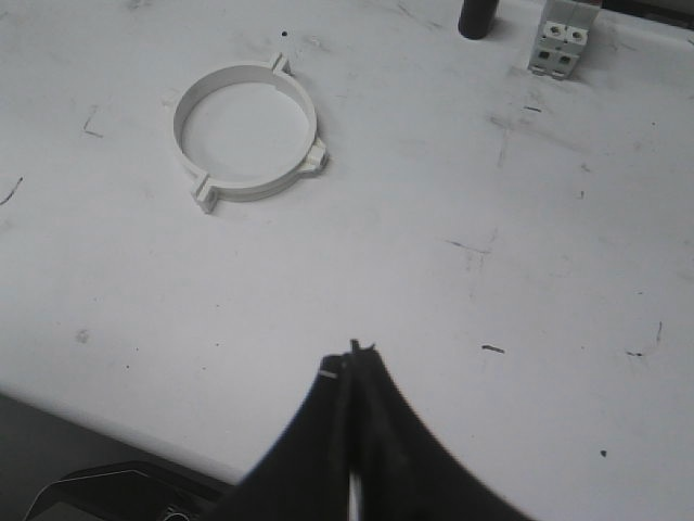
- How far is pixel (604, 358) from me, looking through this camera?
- 37.4 centimetres
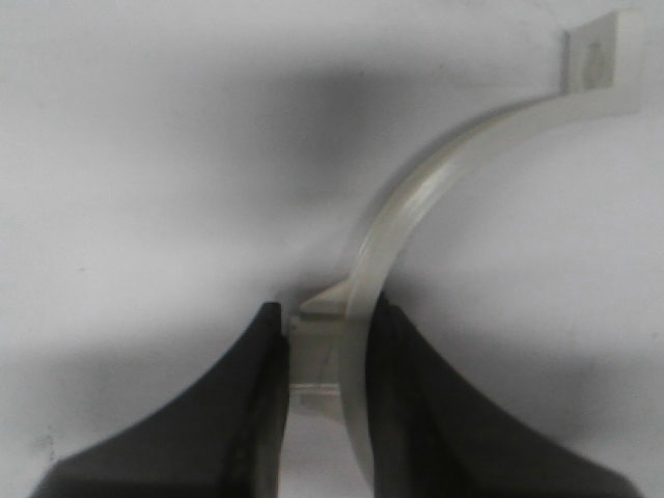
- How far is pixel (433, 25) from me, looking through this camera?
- 11.9 centimetres
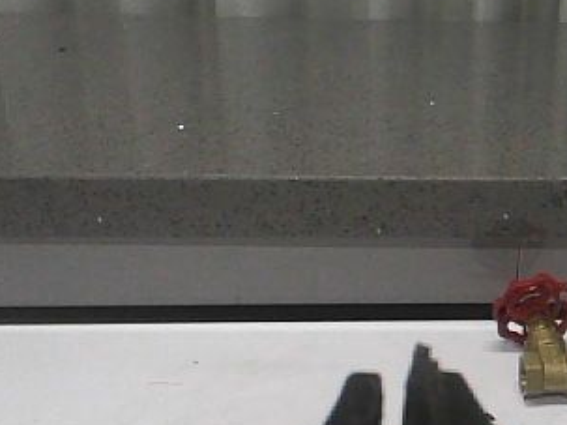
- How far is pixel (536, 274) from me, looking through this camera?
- 56.7 centimetres
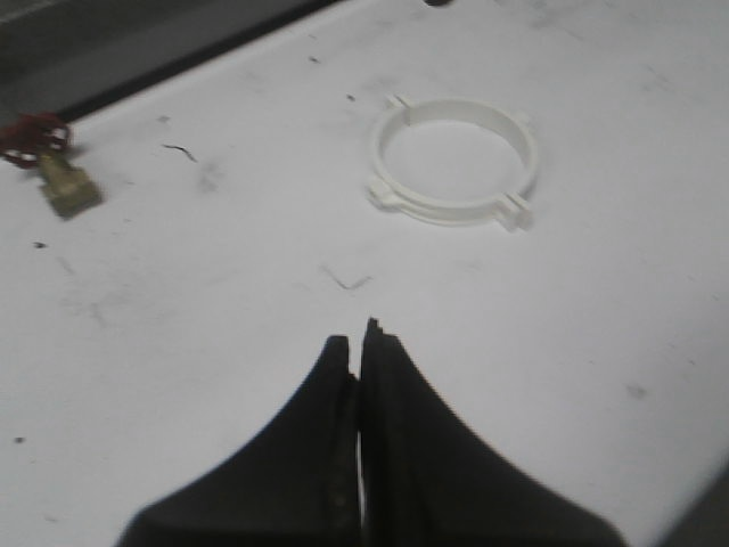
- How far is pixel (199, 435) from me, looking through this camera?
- 31.4 centimetres
